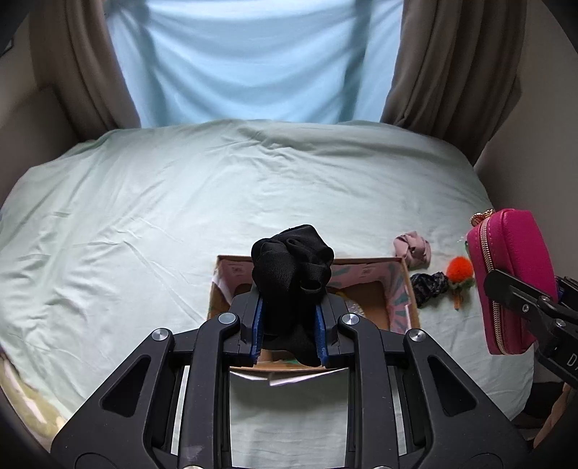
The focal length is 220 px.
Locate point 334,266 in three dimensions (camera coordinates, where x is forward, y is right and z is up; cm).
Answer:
(34.4, 7.2, -6.9)

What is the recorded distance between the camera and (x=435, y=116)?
67.6 cm

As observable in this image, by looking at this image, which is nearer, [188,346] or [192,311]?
[188,346]

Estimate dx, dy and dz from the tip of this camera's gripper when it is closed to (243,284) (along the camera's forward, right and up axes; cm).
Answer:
(26.0, -8.2, -7.8)

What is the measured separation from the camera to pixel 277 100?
0.860 meters

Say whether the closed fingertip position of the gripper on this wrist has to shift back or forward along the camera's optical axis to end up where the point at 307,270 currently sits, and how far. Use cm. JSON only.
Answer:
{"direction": "back", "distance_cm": 3.4}

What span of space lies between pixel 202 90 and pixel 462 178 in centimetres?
109.3

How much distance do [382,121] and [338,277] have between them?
2.286 ft

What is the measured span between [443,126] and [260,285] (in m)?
1.009

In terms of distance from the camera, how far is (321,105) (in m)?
0.880

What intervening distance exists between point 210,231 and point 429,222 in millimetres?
537

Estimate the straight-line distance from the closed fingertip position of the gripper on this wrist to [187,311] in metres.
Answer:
0.326

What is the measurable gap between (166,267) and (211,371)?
16.96 inches

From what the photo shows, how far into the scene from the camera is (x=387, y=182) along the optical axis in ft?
1.879

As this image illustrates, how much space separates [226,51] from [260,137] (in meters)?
0.456

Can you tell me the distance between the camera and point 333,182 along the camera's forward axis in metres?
0.563

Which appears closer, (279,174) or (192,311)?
(192,311)

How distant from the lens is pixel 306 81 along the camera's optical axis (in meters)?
0.788

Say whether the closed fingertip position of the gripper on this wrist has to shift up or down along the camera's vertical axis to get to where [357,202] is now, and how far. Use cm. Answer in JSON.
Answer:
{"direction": "up", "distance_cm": 8.3}

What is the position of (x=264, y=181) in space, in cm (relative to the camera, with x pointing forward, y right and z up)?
(56.0, -6.1, 10.5)

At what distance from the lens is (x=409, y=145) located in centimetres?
62.5

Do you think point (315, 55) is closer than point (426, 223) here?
No

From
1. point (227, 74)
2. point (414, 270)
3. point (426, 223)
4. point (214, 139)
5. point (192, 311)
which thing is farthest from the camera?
point (227, 74)

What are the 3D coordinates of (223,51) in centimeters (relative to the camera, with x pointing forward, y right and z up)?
(66.8, -26.2, 68.3)

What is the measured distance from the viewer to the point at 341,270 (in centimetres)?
35.2

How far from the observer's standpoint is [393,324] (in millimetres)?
337

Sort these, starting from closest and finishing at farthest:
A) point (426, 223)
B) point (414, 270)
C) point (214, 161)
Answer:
point (414, 270) < point (426, 223) < point (214, 161)
